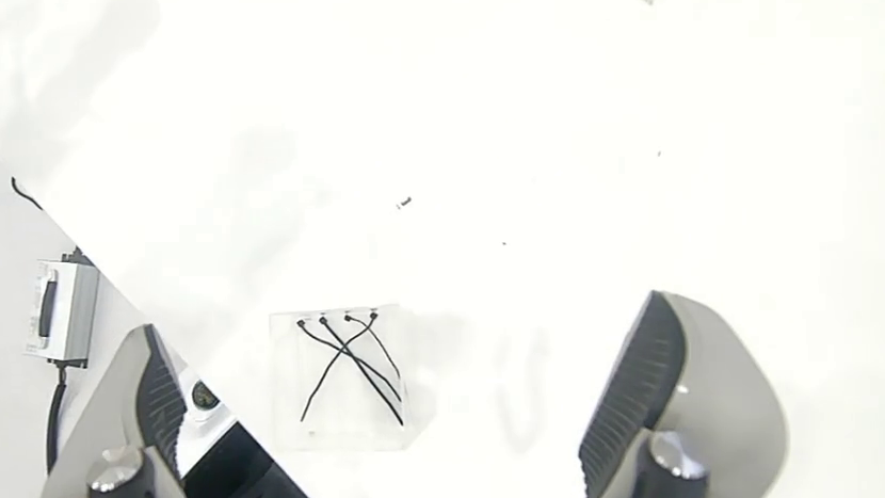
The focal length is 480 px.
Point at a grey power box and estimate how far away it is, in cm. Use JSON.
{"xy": [59, 307], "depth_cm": 118.7}
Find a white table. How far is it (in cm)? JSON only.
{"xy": [521, 31], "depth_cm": 33.5}
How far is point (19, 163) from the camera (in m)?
0.445
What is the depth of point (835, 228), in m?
0.276
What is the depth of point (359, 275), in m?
0.353
